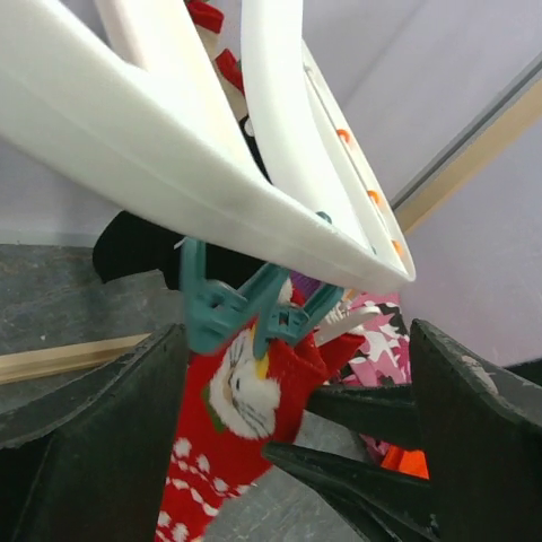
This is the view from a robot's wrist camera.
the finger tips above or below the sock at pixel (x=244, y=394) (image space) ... above
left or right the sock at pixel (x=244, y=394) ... left
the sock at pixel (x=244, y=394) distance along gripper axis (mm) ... 17
